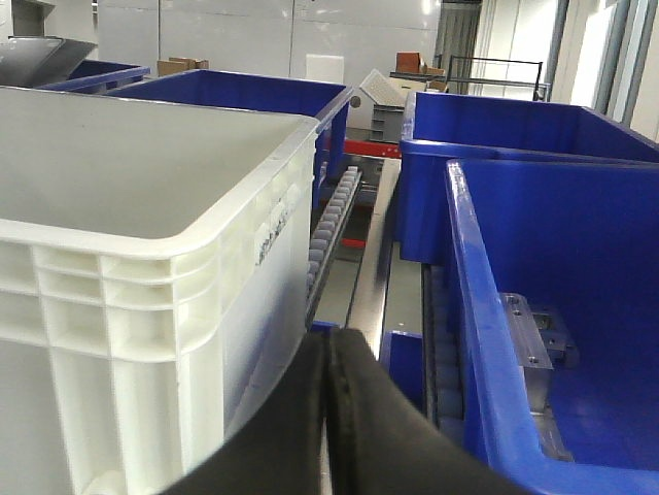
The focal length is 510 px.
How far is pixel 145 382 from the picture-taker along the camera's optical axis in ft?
0.74

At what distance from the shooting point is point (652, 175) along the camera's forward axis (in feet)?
1.91

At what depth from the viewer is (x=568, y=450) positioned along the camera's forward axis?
40.9 cm

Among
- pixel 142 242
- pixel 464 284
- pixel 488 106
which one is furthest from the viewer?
pixel 488 106

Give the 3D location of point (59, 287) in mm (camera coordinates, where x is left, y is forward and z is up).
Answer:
(110, 207, -23)

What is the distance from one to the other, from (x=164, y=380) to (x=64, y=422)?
2.17 inches

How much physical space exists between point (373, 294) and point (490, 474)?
1.802 feet

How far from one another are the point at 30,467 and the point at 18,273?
11.4cm

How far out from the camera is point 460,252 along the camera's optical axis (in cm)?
37.3

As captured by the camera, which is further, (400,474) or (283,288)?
(283,288)

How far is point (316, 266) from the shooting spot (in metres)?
0.68

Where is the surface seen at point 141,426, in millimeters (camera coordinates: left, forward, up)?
(87, 236, -91)

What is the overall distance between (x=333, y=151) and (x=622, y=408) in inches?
28.04

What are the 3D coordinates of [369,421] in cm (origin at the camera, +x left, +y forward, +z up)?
(-0.6, 7.9, -3.0)

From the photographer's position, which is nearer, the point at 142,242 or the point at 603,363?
the point at 142,242

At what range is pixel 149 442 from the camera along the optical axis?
24.0cm

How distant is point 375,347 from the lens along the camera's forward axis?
51.9 cm

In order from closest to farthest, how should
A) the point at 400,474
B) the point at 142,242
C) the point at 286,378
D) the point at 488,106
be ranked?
the point at 400,474 → the point at 286,378 → the point at 142,242 → the point at 488,106

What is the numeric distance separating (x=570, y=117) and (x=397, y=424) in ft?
3.68

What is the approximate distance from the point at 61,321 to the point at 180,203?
293mm

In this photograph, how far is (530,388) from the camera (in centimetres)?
43.0

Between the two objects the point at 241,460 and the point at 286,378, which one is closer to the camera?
the point at 241,460

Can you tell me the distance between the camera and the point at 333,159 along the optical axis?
105.2cm
